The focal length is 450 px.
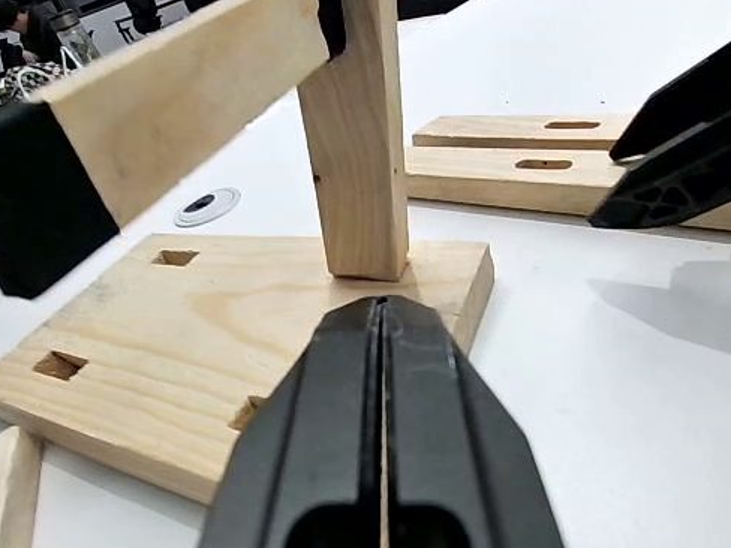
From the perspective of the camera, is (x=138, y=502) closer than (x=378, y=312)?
No

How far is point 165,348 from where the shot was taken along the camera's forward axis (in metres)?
0.21

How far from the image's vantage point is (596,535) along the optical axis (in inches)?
4.99

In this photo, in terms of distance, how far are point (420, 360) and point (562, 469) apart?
102mm

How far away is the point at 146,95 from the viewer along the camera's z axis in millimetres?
88

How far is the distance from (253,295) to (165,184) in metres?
0.13

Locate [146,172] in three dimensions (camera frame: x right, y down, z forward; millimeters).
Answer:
(-43, -20, 90)

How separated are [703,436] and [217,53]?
174mm

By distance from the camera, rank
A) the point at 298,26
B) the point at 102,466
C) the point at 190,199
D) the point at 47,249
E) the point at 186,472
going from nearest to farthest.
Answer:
the point at 47,249 < the point at 298,26 < the point at 186,472 < the point at 102,466 < the point at 190,199

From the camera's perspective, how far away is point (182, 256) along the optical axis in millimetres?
284

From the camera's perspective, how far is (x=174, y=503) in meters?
0.17

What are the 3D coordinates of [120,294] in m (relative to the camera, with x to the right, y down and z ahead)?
(-0.140, 0.012, 0.264)

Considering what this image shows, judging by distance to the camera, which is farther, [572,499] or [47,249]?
[572,499]

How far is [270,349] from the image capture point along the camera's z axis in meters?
0.19

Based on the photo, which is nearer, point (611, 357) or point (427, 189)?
point (611, 357)

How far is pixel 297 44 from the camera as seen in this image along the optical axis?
4.98 inches

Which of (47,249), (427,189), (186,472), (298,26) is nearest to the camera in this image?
(47,249)

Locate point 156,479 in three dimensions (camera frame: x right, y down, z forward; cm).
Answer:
(-8.0, 7.9, 17.6)

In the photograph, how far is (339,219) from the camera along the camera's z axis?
0.633 ft

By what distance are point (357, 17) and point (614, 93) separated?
268 mm

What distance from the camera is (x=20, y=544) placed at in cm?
17.3

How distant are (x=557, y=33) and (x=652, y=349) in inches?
16.65

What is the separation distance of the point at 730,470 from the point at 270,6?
180 millimetres
